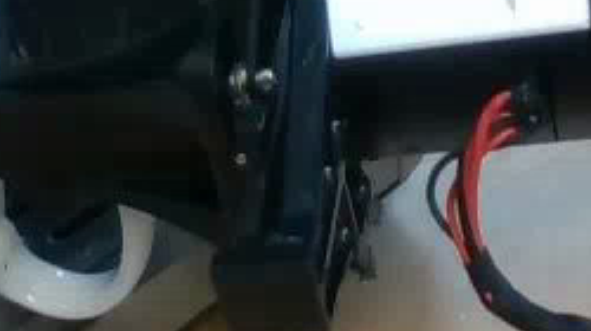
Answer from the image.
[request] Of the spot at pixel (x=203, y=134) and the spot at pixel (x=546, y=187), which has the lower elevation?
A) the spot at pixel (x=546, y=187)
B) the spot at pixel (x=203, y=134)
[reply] A
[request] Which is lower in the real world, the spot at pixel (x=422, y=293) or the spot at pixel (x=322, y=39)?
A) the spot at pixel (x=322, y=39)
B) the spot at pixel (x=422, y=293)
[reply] B
